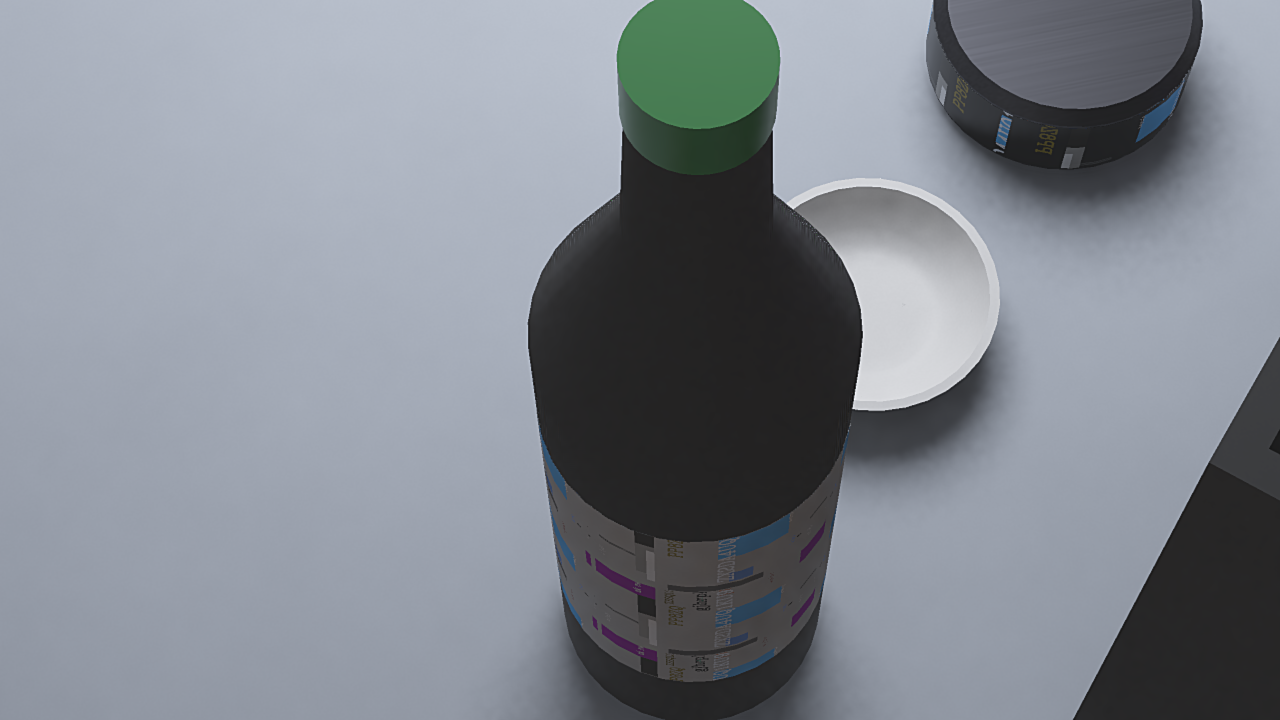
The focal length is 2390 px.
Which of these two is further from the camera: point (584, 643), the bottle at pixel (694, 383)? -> point (584, 643)
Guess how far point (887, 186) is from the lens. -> about 746 mm
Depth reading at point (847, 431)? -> about 568 mm
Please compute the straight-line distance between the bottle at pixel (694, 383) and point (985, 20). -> about 288 mm
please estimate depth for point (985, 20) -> about 752 mm
